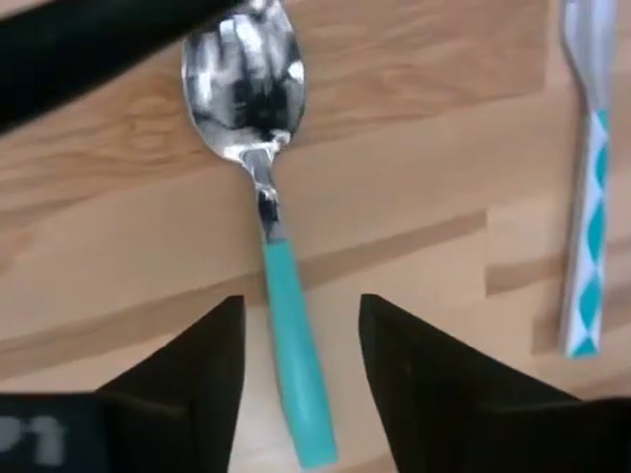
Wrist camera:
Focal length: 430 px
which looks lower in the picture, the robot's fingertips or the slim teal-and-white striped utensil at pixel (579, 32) the robot's fingertips
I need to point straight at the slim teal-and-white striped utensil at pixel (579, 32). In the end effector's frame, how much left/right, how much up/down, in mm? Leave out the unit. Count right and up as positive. 110, 76
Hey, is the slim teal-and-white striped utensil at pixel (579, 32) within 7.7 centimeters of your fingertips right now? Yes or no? no
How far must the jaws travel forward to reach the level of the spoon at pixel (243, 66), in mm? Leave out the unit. 48
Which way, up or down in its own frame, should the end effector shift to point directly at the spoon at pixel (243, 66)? up
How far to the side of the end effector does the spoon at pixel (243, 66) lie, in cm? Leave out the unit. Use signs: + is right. -1.8
